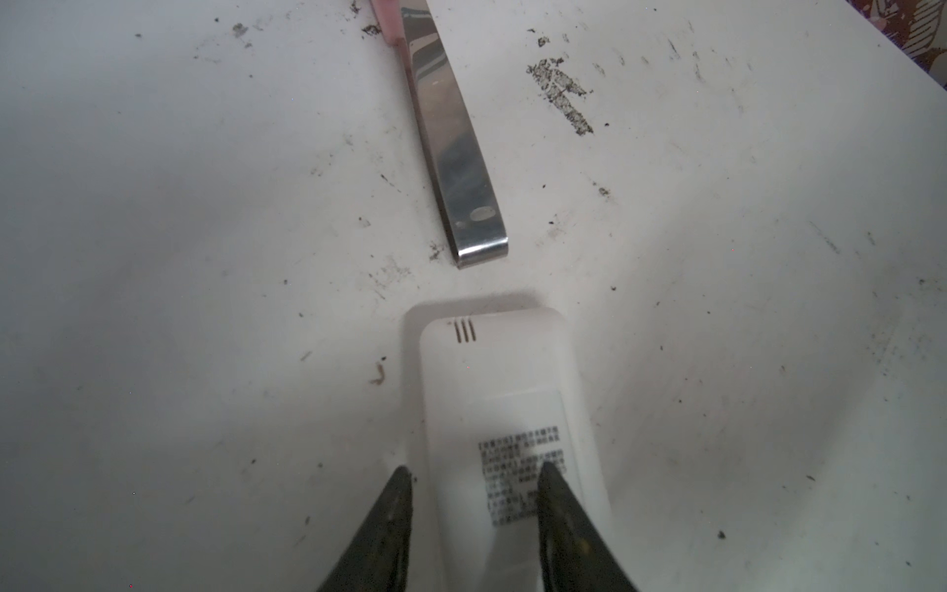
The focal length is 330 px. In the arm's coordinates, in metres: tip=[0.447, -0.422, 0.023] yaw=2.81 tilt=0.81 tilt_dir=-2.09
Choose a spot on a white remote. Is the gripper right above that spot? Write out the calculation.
White remote: at (502, 411)
Spot straight below the gripper: (468, 481)
Gap right in the image ≈ 0.011 m
Gap up in the image ≈ 0.018 m
Image right, in the arm's axes = (cos(yaw), sin(yaw)) = (cos(2.81), sin(2.81)) = (-0.946, 0.326)
Image up, in the arm's axes = (-sin(yaw), cos(yaw)) = (-0.326, -0.946)
Move = gap right × image right + gap up × image up = 0.011 × (-0.946, 0.326) + 0.018 × (-0.326, -0.946) = (-0.016, -0.013) m
New position = tip + move = (0.447, -0.422) + (-0.016, -0.013) = (0.431, -0.435) m
Length of the move = √((-0.016)² + (-0.013)²) = 0.021 m
Lined up (within 0.02 m)? 0.021 ≥ 0.02, so no
